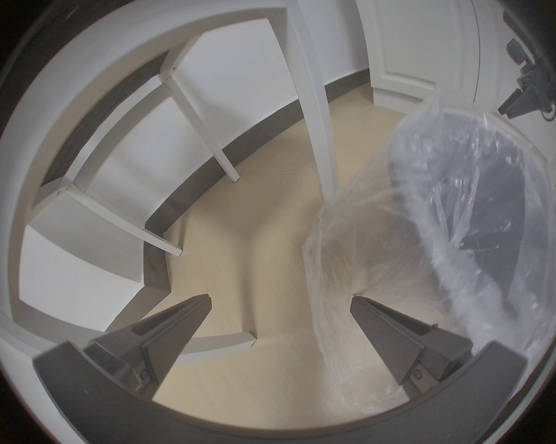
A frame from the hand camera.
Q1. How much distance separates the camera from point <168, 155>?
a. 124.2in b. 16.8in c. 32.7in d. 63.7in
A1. b.

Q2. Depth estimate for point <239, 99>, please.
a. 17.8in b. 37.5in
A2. a.

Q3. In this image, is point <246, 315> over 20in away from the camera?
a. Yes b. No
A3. b.

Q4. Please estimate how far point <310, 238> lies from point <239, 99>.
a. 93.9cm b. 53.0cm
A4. b.

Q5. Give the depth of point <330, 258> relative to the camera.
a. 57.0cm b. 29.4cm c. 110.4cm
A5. b.

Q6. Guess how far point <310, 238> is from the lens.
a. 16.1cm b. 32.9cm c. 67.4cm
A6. b.

